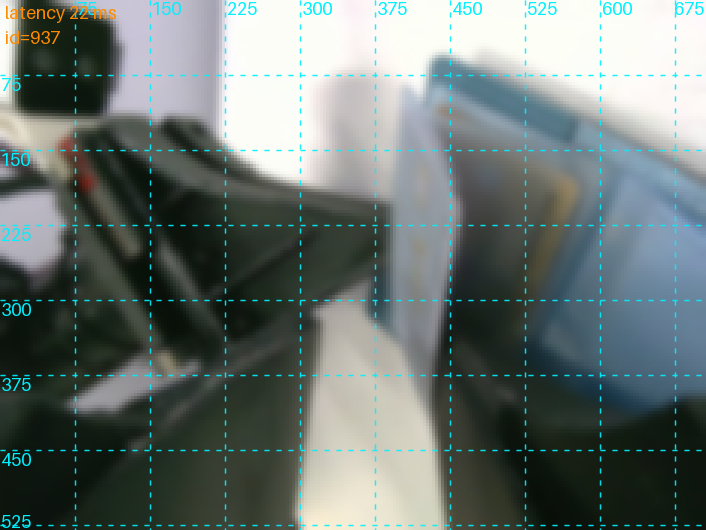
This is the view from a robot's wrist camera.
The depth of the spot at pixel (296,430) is 117 millimeters.
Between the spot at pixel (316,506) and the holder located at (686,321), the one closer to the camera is the holder located at (686,321).
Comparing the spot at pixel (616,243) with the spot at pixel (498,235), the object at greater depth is the spot at pixel (498,235).
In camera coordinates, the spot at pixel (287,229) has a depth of 179 millimeters.
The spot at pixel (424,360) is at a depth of 126 millimeters.
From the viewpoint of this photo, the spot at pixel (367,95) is 219 millimeters away.
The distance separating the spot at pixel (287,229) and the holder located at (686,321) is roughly 129 millimeters.
